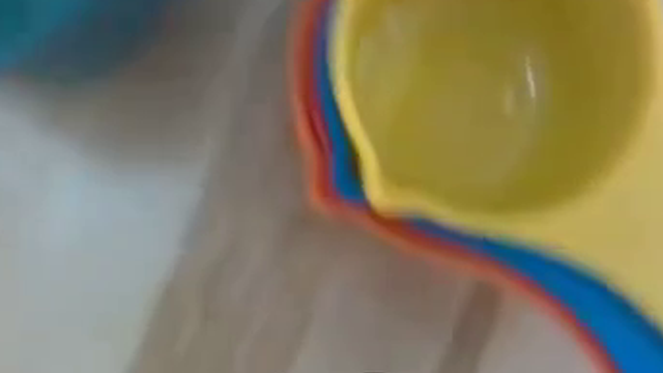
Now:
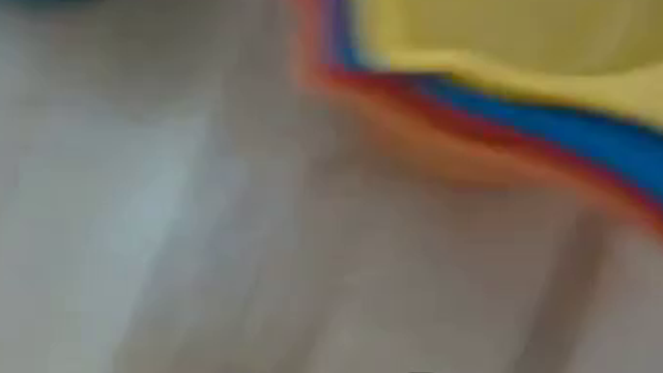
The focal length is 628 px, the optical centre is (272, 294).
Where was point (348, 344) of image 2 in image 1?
[315, 360]
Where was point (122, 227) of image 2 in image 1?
[129, 272]
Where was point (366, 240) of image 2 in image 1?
[327, 280]
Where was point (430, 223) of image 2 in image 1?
[375, 265]
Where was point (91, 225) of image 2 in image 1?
[102, 270]
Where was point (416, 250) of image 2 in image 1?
[365, 286]
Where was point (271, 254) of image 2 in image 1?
[254, 291]
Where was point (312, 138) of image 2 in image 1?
[284, 199]
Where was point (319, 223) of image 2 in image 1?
[291, 267]
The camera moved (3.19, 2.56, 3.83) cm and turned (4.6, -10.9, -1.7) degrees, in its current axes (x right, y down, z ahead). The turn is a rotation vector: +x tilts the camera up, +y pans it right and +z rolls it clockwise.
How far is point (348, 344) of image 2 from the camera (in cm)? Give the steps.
Match in image 1: (315, 360)
Lens distortion: small
With the camera's turn undone = (315, 360) rotated by (-4.6, 10.9, 1.7) degrees = (437, 418)
Disparity in x = 437 - 348 = 89 px
Pixels from centre = 437 - 272 = 165 px
Depth = (focal length * move right - pixels from centre * move ahead) / disparity = (628 * 3.19 - 165 * 3.83) / 89 = (2003.32 - 631.95) / 89 = 1371.37 / 89 = 15.4 cm
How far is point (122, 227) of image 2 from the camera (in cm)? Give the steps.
Match in image 1: (129, 272)
Lens distortion: small
With the camera's turn undone = (129, 272) rotated by (-4.6, 10.9, 1.7) degrees = (251, 320)
Disparity in x = 251 - 122 = 129 px
Pixels from centre = 251 - 272 = -21 px
Depth = (focal length * move right - pixels from centre * move ahead) / disparity = (628 * 3.19 - (-21) * 3.83) / 129 = (2003.32 - (-80.43)) / 129 = 2083.75 / 129 = 16.2 cm
